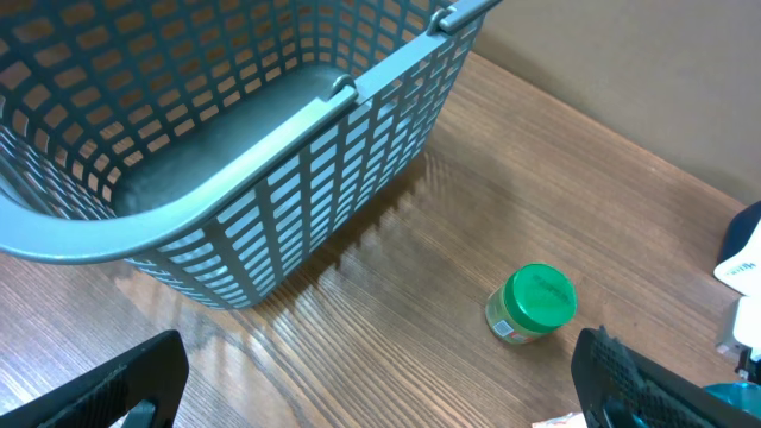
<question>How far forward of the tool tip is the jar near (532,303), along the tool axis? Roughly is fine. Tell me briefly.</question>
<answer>Looks like 227mm.</answer>
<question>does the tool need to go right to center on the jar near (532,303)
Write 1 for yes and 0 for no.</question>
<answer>1</answer>
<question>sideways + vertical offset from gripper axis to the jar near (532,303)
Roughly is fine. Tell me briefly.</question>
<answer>The gripper should go 146mm to the right and 170mm down.</answer>
